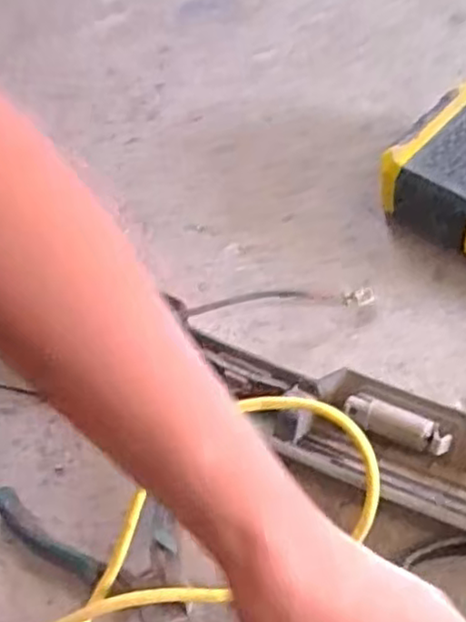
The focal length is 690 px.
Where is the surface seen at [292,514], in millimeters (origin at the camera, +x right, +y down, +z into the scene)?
(23, 78, 258)

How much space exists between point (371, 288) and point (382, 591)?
0.358 meters

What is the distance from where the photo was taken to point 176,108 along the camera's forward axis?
30.84 inches

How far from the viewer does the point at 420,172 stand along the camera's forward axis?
571 mm

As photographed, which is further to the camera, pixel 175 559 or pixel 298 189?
pixel 298 189

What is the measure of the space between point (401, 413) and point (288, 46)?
20.57 inches

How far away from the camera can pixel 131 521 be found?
1.496ft

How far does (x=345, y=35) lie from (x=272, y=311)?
1.403 ft

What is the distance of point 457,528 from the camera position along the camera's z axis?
0.425 meters

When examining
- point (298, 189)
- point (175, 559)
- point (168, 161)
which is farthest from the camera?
point (168, 161)

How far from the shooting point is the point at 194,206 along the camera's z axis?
687 millimetres

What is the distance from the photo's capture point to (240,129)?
751mm

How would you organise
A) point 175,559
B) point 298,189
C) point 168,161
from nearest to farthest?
point 175,559
point 298,189
point 168,161

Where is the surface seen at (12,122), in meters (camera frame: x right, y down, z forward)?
(-0.079, -0.068, 0.259)

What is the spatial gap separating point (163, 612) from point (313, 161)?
0.441m

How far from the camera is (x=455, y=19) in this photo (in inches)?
31.93

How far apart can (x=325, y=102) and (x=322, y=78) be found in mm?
50

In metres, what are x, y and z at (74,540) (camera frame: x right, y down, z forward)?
(-0.113, 0.165, 0.498)

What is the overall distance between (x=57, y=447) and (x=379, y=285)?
0.295 metres

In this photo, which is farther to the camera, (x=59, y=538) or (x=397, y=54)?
(x=397, y=54)

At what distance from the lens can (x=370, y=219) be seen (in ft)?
2.070

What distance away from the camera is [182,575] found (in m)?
0.460

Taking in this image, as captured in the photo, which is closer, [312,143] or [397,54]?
[312,143]
